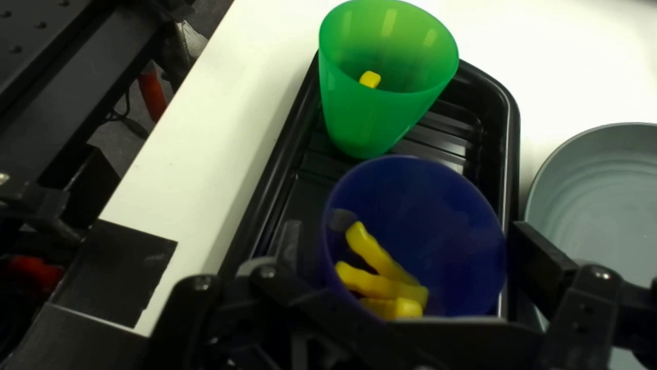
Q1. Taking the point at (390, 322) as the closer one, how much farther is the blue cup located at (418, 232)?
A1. approximately 10cm

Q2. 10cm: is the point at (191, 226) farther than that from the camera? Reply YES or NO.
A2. YES

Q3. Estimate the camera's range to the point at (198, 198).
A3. approximately 23cm

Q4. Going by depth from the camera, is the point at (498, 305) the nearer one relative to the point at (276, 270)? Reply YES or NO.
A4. NO

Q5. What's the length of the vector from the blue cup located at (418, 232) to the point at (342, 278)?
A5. approximately 5cm

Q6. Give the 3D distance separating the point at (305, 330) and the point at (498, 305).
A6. approximately 15cm

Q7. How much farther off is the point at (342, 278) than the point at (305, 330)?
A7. approximately 11cm

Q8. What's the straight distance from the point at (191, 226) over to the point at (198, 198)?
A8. approximately 2cm

